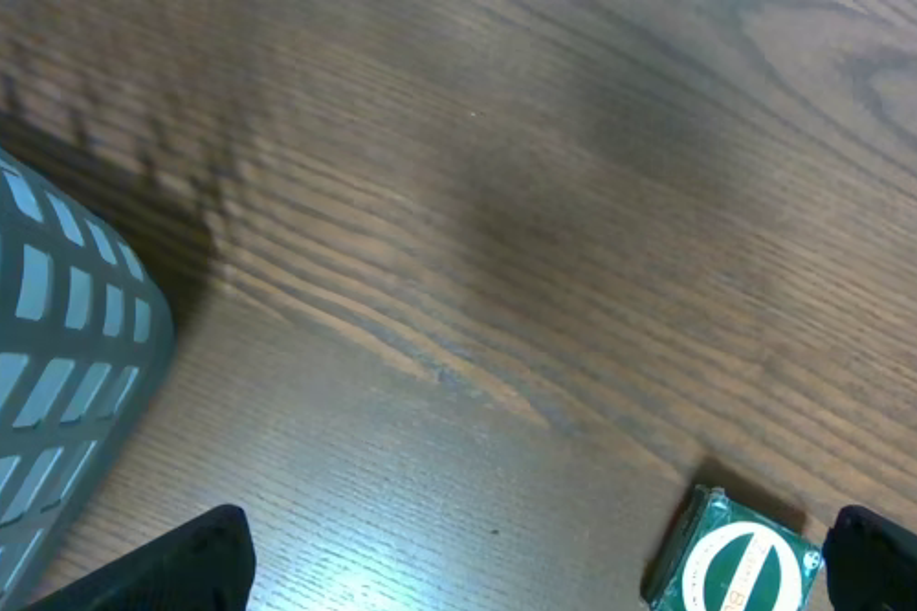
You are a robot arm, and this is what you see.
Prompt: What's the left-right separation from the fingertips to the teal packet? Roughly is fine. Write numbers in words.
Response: right: nine centimetres

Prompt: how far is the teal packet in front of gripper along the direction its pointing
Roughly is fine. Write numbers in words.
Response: twelve centimetres

